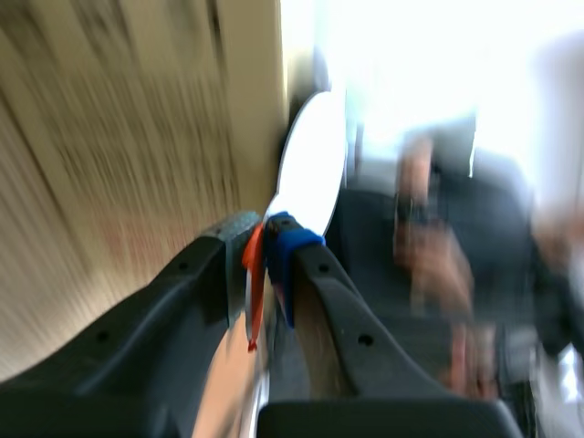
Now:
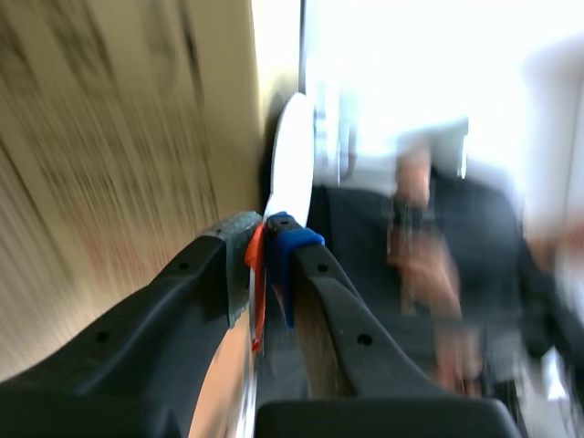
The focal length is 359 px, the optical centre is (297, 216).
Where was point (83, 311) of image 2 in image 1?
[99, 296]
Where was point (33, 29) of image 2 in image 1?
out of view
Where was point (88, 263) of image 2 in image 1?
[104, 246]
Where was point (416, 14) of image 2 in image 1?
out of view
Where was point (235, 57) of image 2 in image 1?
out of view
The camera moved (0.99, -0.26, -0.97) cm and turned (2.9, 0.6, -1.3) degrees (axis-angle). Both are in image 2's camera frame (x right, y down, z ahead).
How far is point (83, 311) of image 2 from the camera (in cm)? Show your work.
Match in image 1: (99, 296)
Lens distortion: small
With the camera's turn undone = (99, 296) rotated by (-2.9, -0.6, 1.3) degrees = (90, 311)
Shift in x = 90 - 83 = 7 px, too small to triangulate
Depth ~ 20.1 cm
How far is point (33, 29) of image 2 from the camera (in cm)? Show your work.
Match in image 1: out of view, so can't triangulate
Depth ~ 10.7 cm
